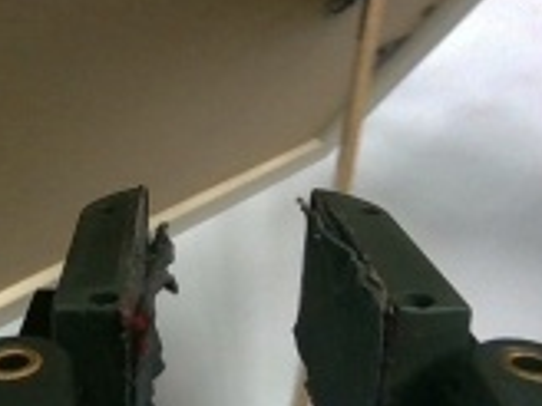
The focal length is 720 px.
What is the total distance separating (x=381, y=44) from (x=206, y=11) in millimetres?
119

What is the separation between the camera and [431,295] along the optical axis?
80 millimetres

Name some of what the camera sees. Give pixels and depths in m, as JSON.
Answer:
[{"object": "cardboard stand", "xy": [173, 74], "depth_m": 0.165}]

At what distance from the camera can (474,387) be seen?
71 millimetres

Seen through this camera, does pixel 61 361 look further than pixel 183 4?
No

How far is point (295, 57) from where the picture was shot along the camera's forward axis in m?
0.21

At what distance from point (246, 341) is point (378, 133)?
5.89 inches

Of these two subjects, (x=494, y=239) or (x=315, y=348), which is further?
(x=494, y=239)

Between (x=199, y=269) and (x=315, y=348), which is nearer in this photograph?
(x=315, y=348)

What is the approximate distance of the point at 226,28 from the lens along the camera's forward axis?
16.4 centimetres

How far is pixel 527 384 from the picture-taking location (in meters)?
0.07

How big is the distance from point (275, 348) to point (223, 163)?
0.226ft

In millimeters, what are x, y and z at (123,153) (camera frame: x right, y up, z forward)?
(-39, 13, 187)

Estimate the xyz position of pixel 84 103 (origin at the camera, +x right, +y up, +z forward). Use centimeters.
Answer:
(-3.9, 2.1, 14.7)

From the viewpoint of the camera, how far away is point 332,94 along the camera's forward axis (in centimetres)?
27.6

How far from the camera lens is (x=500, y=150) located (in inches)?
14.96

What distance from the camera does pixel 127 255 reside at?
0.278ft
